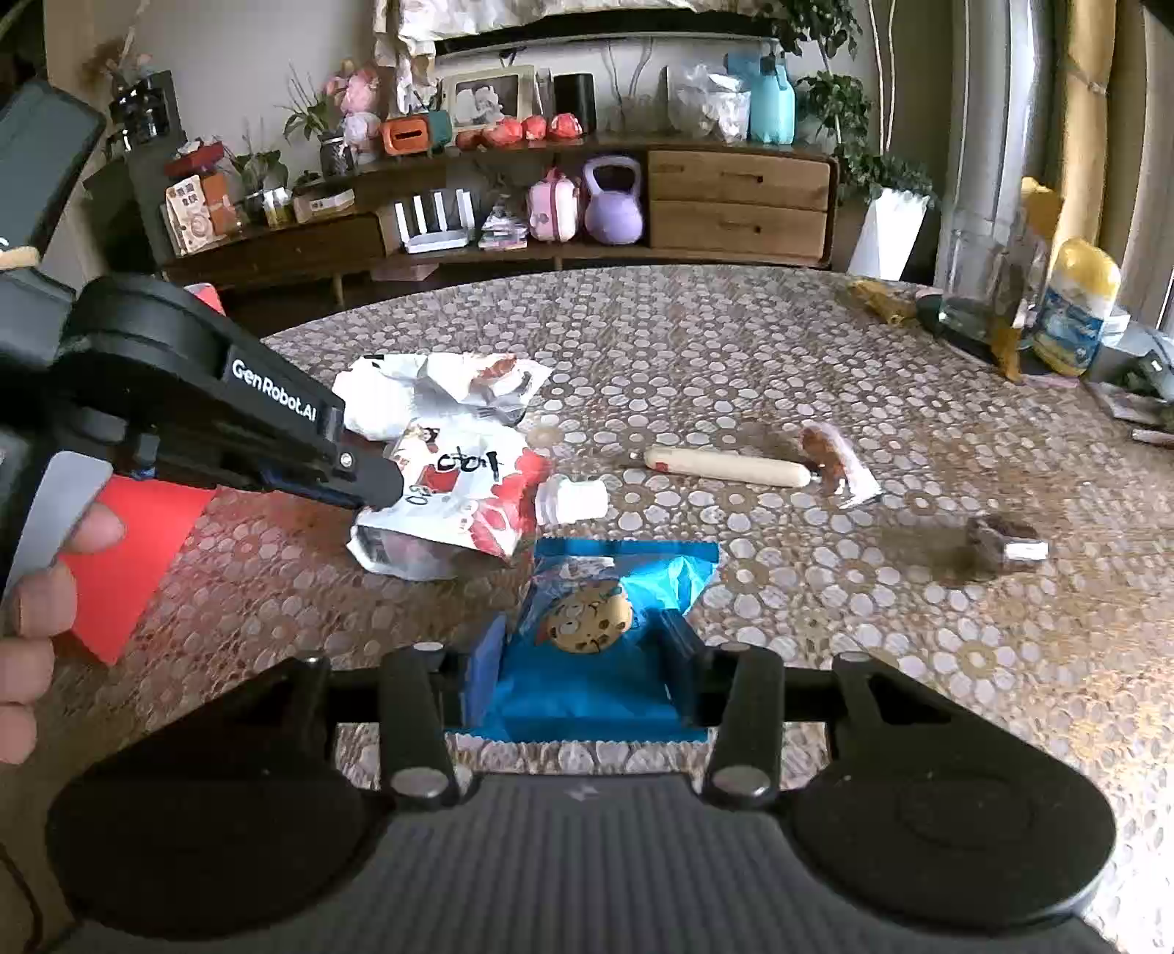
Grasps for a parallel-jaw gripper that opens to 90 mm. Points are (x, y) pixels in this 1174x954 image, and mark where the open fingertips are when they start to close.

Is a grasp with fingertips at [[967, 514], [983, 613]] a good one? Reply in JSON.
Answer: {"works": true}

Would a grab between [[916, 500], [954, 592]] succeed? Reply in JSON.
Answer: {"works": false, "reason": "misses"}

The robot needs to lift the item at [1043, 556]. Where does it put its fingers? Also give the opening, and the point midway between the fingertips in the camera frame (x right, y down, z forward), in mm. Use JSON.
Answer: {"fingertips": [[944, 522], [1044, 600]], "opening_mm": 65, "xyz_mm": [191, 32, 198]}

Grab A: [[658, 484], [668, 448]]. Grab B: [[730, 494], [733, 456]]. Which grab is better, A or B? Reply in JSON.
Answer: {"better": "B", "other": "off_balance"}

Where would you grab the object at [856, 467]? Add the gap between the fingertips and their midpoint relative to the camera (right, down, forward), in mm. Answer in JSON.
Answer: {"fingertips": [[759, 517], [767, 445]], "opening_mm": 53, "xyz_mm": [89, -6, 256]}

